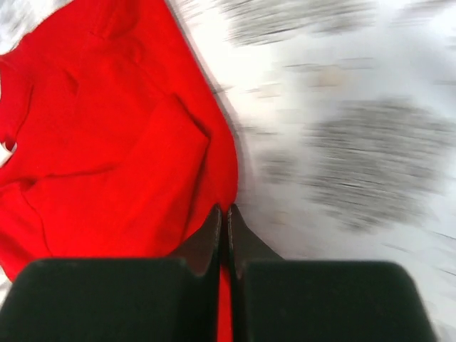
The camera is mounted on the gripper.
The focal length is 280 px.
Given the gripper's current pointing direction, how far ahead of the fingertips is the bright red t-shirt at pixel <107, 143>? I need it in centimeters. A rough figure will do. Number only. 4
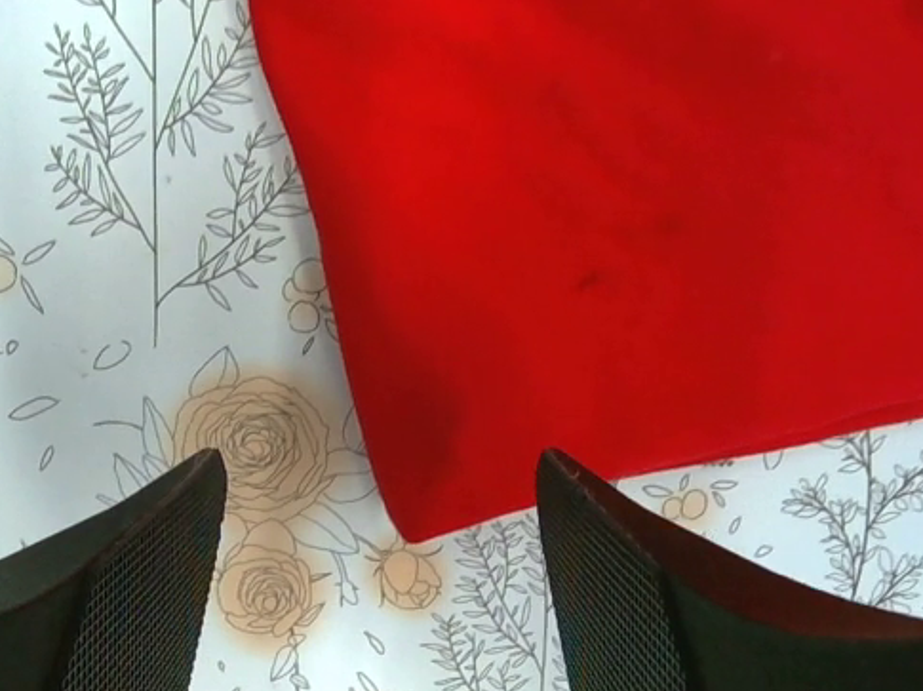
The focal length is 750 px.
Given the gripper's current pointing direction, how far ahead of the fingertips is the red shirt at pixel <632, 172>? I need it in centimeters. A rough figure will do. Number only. 8
